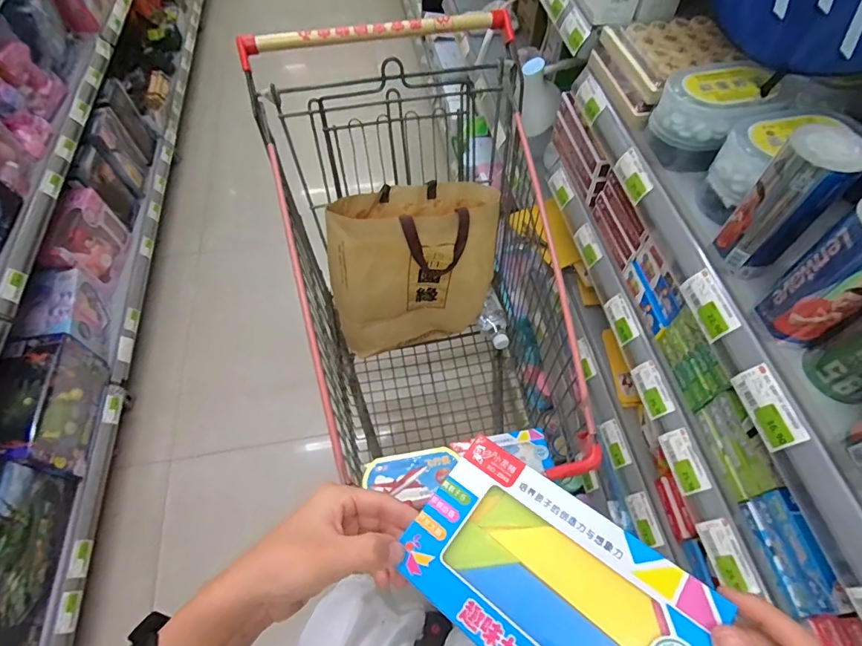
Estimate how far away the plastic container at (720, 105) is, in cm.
60.0
